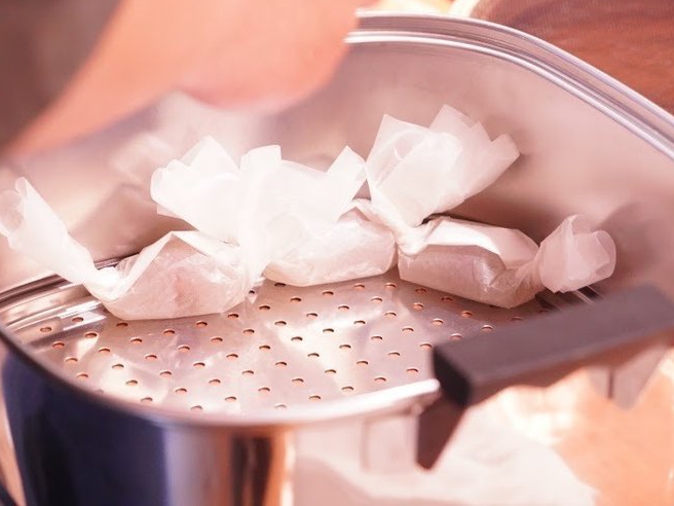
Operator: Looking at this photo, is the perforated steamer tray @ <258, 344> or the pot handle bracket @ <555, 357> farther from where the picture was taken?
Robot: the perforated steamer tray
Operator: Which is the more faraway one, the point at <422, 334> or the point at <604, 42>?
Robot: the point at <604, 42>
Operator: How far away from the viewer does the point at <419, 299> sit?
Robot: 71.9 centimeters
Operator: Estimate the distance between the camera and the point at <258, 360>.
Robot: 68.2 centimeters
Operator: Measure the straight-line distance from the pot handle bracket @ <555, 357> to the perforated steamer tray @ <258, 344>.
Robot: 20.7 centimeters
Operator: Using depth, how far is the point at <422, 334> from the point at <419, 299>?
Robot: 2.6 centimeters
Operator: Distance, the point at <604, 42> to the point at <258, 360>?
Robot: 30.0 centimeters
